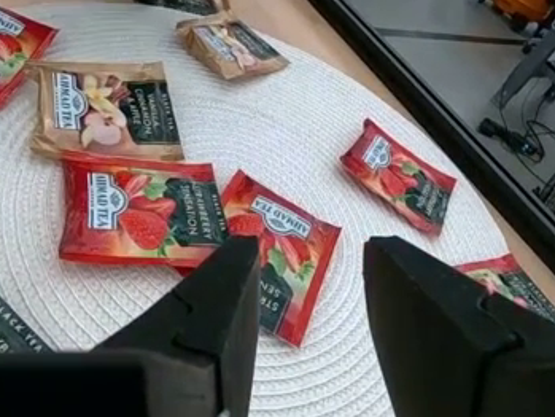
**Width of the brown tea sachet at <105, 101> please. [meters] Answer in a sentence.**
The width of the brown tea sachet at <105, 101> is 0.067 meters.

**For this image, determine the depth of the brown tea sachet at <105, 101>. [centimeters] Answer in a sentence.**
In camera coordinates, the brown tea sachet at <105, 101> has a depth of 27.1 centimeters.

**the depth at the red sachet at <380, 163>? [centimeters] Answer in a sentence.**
Seen from the camera, the red sachet at <380, 163> lies at a depth of 33.4 centimeters.

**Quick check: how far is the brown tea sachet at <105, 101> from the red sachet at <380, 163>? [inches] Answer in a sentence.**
Taking depth into account, the brown tea sachet at <105, 101> and the red sachet at <380, 163> are 6.9 inches apart.

